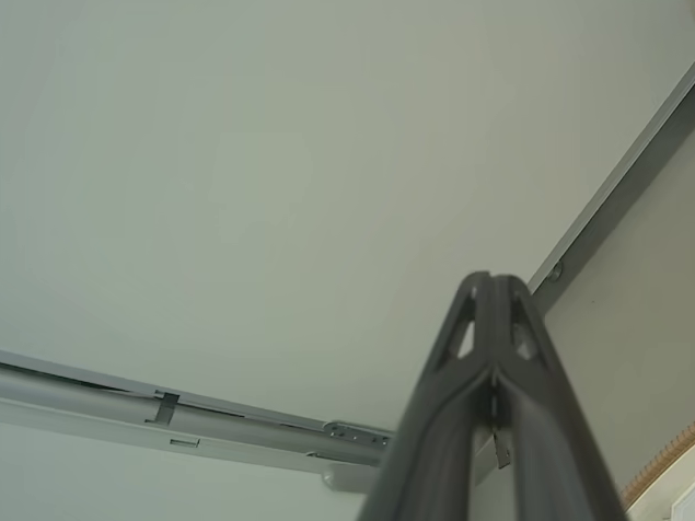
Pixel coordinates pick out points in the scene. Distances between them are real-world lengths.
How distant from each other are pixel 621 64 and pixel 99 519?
0.812 meters

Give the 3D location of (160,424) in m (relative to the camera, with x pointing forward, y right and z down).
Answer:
(0.871, -0.267, 0.240)

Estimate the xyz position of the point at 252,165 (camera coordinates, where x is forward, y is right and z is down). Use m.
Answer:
(0.677, -0.109, -0.113)

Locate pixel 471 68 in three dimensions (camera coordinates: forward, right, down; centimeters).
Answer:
(59.3, 13.9, -22.0)

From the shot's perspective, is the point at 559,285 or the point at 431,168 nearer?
the point at 431,168

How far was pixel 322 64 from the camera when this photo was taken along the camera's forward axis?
23.69 inches

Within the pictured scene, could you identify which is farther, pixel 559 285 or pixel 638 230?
pixel 559 285

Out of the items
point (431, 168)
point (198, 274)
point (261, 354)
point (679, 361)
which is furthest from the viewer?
point (261, 354)

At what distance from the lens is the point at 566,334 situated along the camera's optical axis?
2.550ft

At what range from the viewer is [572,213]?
701 mm

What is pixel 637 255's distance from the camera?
2.212ft

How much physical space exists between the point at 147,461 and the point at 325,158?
0.455m

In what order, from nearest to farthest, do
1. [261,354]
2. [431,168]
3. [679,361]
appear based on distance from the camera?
[679,361] → [431,168] → [261,354]

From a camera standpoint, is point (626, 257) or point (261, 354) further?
point (261, 354)

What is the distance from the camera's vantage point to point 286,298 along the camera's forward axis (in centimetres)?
79.5

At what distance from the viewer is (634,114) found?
0.611 m

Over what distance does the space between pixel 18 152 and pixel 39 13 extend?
0.160 m

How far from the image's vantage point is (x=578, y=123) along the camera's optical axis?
0.623 m

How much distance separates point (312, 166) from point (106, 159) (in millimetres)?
225

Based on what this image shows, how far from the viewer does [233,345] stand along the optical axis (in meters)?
0.849

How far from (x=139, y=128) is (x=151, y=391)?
0.432 m

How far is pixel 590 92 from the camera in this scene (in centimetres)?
60.0

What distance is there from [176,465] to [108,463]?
78mm
